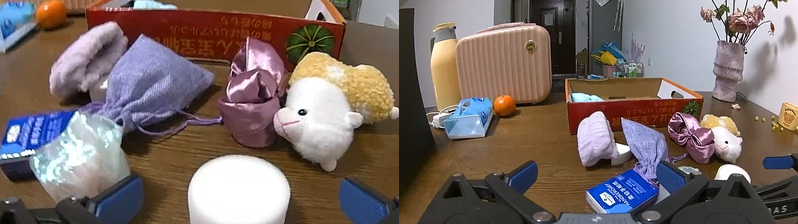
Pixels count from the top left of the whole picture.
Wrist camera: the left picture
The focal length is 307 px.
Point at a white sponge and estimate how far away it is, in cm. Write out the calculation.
Position in the image: (239, 206)
Endpoints: (187, 199), (286, 212)
Size in pixels = √((286 − 187)² + (212 − 199)²) = 100 px
Real size ≈ 5.5 cm
Distance = focal length × real size ÷ size in pixels = 307 × 5.5 ÷ 100 = 16.9 cm
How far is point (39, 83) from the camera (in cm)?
32.1
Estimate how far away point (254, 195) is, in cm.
16.7
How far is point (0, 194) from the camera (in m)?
0.18
